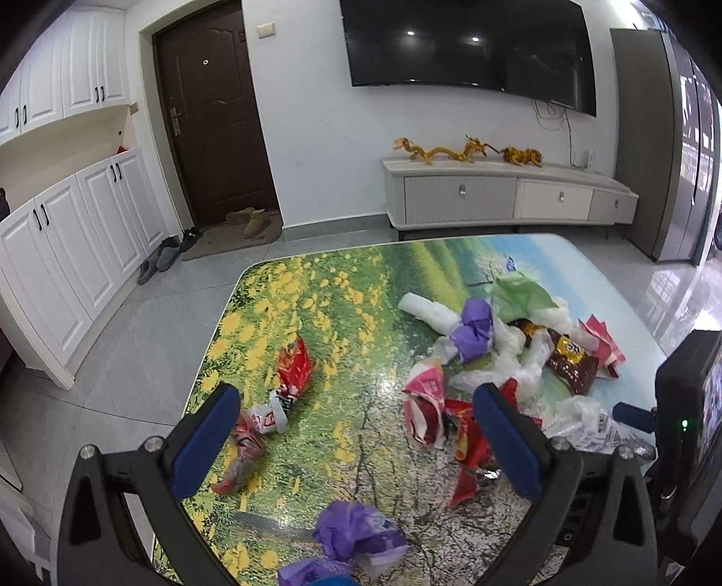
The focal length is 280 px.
Q: Is pixel (245, 92) more in the foreground than pixel (414, 98)? True or false?
A: false
Q: Is pixel (256, 513) more in the foreground than pixel (487, 112)? True or false?
A: true
Q: Is pixel (412, 500) more in the foreground than pixel (586, 328)? True or false?
A: true
Q: Distance between pixel (586, 328) and pixel (252, 359) please
[metres] Tell me briefly.
A: roughly 0.360m
Q: I'd like the distance from the camera to pixel (252, 359). [metres] Answer in a sentence.
A: It's 0.280m away.
Q: What's the as-the-crow-flies distance from pixel (245, 92) to pixel (487, 112) in metres? Tell me briefly.
A: Around 1.596m, point to point.
